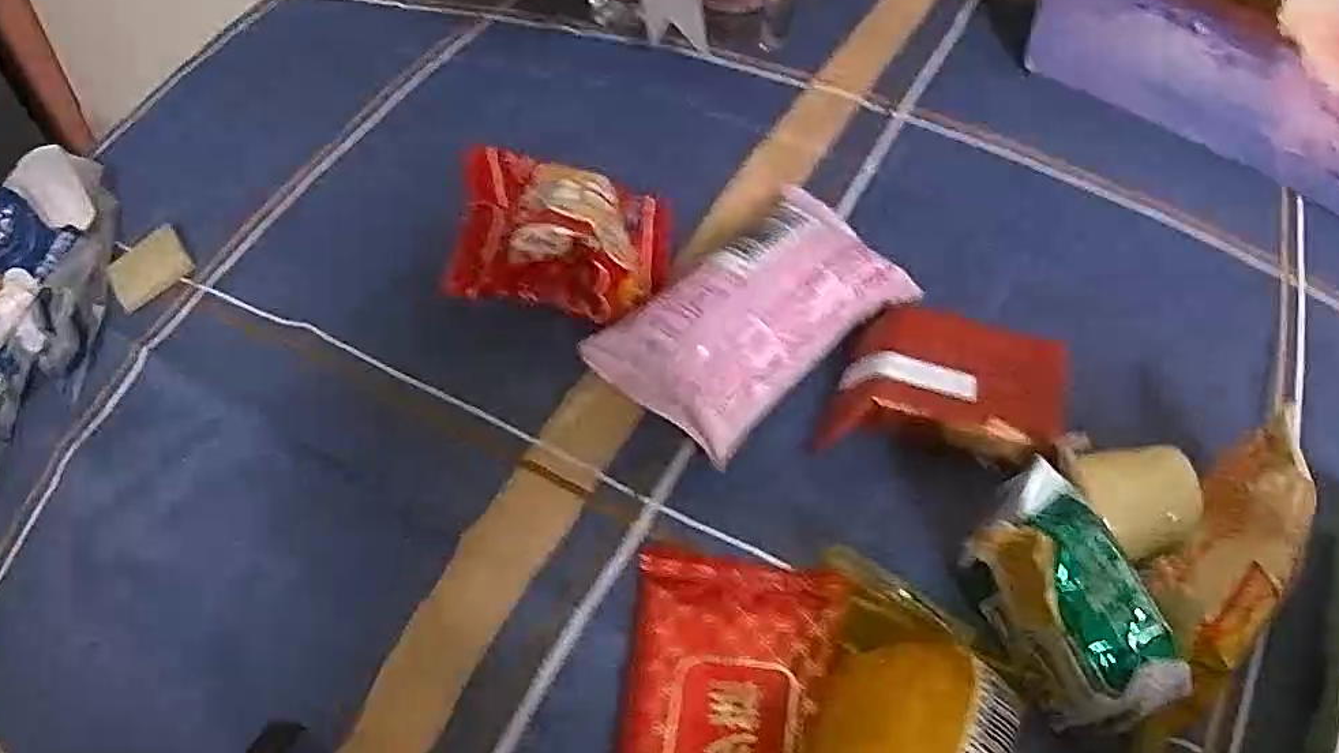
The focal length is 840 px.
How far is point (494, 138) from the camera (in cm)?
35.3
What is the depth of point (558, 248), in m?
0.260
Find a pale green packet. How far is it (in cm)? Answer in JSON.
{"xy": [1041, 573], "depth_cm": 18.8}
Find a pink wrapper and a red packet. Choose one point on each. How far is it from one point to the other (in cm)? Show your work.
Pink wrapper: pixel (723, 345), depth ~ 24.7 cm
Red packet: pixel (731, 652), depth ~ 22.6 cm
Difference across the image ~ 8.7 cm
Depth difference = 24.7 - 22.6 = 2.1 cm
Straight-line distance = sqrt(difference across the image**2 + depth difference**2) = sqrt(8.7**2 + 2.1**2) = 8.9 cm
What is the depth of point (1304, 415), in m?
0.259
